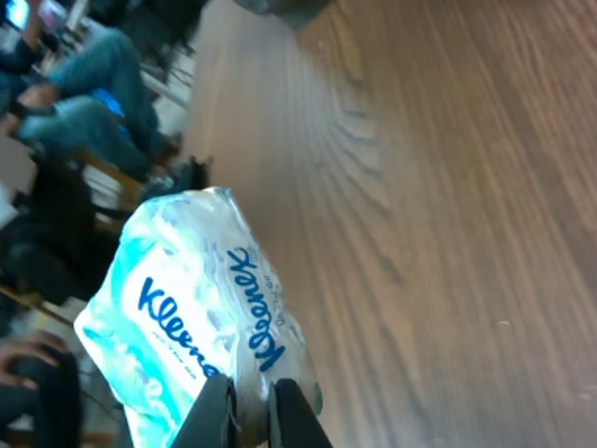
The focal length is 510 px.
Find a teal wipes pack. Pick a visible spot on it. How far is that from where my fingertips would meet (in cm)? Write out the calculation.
Where the fingertips would meet: pixel (265, 403), depth ~ 9.5 cm
Teal wipes pack: pixel (185, 320), depth ~ 10.6 cm
Forward = object depth - fingertip depth = 10.6 - 9.5 = 1.1 cm
Right of the fingertips ~ -1.7 cm
Down from the fingertips ~ -1.3 cm
Distance = sqrt(forward**2 + right**2 + down**2) = sqrt(1.1**2 + (-1.7)**2 + (-1.3)**2) = 2.4 cm
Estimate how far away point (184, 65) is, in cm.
294.2
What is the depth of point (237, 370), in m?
0.096
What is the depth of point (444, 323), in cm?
24.5
